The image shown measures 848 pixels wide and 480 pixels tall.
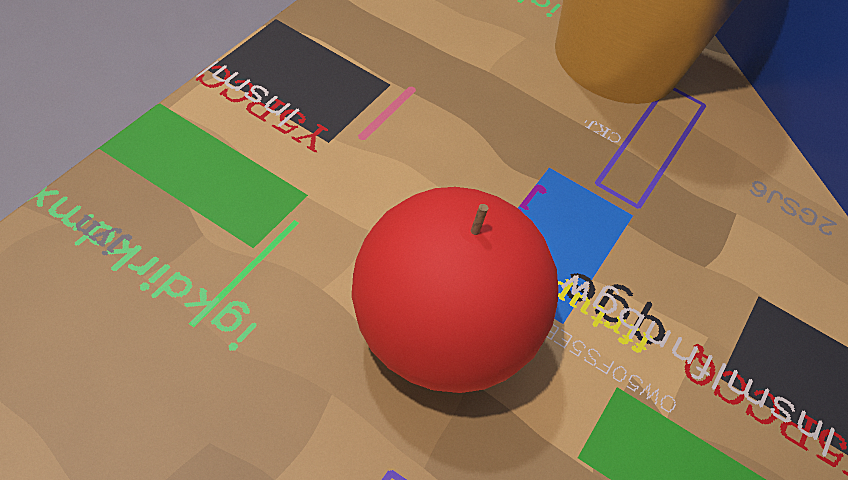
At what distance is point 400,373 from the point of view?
24.9 centimetres

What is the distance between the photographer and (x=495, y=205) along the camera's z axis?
0.812 ft

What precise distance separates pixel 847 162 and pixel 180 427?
26.4 centimetres

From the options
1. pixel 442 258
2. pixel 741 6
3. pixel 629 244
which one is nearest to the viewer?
pixel 442 258

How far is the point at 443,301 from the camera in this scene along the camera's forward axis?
230mm

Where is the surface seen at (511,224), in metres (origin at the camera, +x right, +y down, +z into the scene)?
(0.024, -0.004, 0.243)

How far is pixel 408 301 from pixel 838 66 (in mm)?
212

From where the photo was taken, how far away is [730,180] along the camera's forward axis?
34.8cm

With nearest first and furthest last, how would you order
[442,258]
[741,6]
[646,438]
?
[442,258]
[646,438]
[741,6]

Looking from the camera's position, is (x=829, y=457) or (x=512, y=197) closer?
(x=829, y=457)

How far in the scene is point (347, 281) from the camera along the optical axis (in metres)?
0.29

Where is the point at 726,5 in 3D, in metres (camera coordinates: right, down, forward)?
(0.110, -0.085, 0.323)

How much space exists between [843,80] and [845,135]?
0.02 metres

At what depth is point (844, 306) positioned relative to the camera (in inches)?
12.54

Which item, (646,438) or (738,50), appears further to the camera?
(738,50)

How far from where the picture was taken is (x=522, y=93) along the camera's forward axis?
14.10 inches

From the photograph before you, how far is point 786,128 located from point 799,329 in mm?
102

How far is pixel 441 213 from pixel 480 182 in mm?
86

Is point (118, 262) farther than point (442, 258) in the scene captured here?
Yes

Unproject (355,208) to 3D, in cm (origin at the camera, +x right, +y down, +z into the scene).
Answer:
(-2.4, -1.1, 30.7)

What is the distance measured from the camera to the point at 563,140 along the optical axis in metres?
0.35

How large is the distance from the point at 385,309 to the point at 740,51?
9.35 inches

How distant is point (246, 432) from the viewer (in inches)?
9.87
